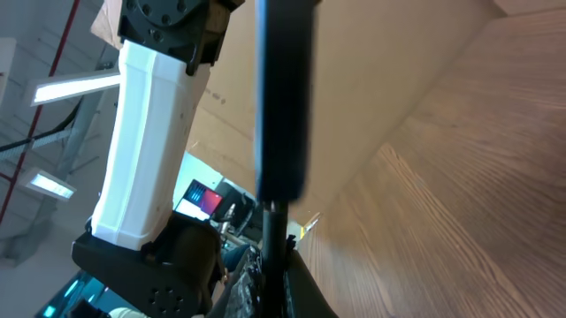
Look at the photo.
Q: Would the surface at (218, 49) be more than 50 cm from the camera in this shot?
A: nope
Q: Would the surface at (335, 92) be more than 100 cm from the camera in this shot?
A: nope
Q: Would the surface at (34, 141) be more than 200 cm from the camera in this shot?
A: yep
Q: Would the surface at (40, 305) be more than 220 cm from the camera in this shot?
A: yep
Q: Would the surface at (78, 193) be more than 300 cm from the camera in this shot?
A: yep
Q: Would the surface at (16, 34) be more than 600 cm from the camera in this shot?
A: nope
